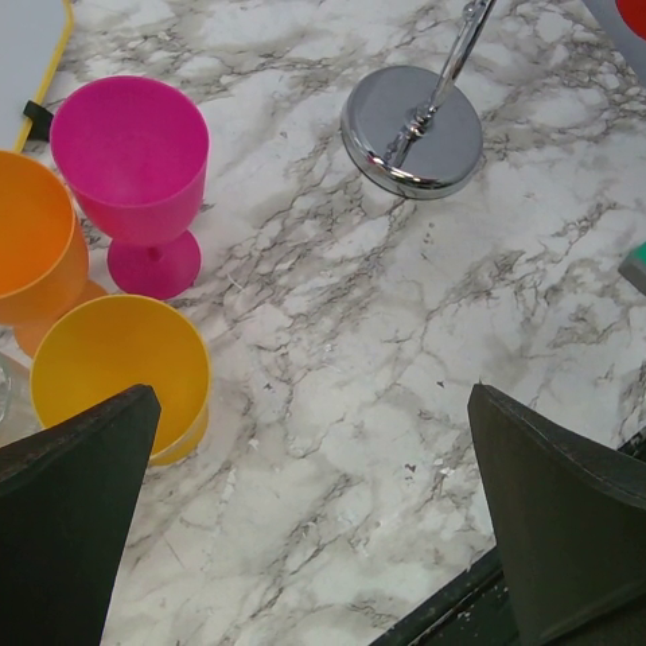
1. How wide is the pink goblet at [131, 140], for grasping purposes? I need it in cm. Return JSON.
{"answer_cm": 7.6}
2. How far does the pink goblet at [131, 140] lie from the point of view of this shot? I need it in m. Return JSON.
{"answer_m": 0.331}
